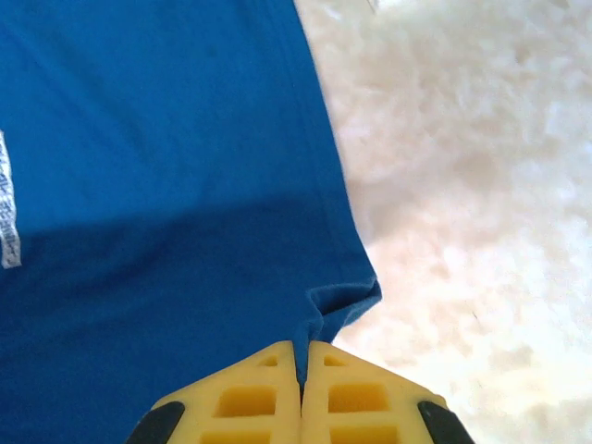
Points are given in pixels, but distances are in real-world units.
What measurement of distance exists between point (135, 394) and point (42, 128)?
0.185 meters

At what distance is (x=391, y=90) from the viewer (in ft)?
0.806

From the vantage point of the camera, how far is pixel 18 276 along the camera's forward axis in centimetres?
23.3

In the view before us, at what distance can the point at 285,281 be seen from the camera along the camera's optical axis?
0.752 ft

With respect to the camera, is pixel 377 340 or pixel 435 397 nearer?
pixel 435 397

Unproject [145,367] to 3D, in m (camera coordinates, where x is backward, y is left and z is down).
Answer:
(-0.222, 0.092, 0.087)

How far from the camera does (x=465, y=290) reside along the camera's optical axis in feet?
0.757

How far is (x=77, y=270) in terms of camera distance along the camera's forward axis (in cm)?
23.3

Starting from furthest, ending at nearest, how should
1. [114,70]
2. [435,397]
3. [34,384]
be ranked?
[114,70] > [34,384] > [435,397]

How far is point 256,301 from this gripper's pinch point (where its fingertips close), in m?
0.137

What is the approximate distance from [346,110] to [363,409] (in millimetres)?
209

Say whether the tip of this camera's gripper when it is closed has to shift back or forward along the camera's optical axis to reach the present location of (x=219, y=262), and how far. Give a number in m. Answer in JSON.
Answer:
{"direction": "forward", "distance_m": 0.140}

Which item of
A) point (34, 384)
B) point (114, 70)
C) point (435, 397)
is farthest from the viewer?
point (114, 70)

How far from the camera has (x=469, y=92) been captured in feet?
0.802

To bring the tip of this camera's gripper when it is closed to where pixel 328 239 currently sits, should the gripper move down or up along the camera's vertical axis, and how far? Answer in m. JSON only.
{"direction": "up", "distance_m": 0.027}

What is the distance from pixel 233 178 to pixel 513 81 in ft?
0.658

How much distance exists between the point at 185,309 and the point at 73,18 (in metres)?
0.215

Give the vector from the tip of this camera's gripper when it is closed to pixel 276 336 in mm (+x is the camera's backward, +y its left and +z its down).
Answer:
(-130, 13, 32)

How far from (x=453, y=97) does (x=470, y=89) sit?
13 millimetres

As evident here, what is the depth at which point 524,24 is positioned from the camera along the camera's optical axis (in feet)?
0.816

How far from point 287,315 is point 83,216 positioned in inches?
5.79

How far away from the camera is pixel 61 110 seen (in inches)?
9.59

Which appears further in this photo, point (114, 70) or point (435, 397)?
point (114, 70)

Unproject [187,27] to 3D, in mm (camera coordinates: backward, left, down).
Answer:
(-250, 75, -138)

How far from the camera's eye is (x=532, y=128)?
241 mm

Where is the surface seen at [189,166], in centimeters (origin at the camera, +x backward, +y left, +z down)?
(-23.8, 7.0, -3.9)
